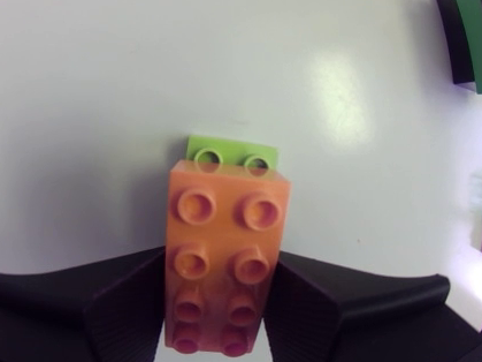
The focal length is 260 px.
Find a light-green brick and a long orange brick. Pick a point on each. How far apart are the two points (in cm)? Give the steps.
Light-green brick: at (230, 155), depth ~ 8.8 cm
Long orange brick: at (217, 258), depth ~ 7.2 cm
Offset in the image plane ~ 3.1 cm
Depth offset = 8.8 - 7.2 = 1.6 cm
Total distance = sqrt(offset in the image plane**2 + depth offset**2) = sqrt(3.1**2 + 1.6**2) = 3.5 cm
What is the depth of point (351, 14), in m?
0.093
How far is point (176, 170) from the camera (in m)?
0.069
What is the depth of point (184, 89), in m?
0.099
